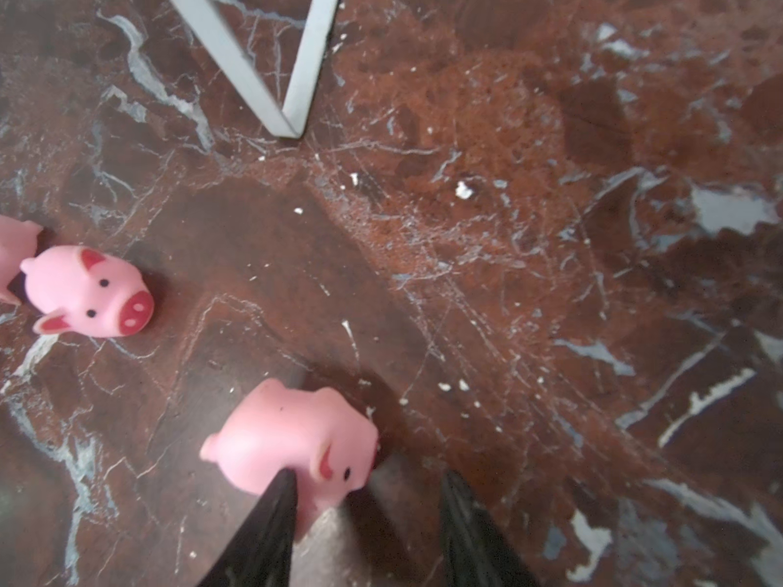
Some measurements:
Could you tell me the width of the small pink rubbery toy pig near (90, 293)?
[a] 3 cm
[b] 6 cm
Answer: a
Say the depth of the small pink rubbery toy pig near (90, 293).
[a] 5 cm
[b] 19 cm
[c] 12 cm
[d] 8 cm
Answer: c
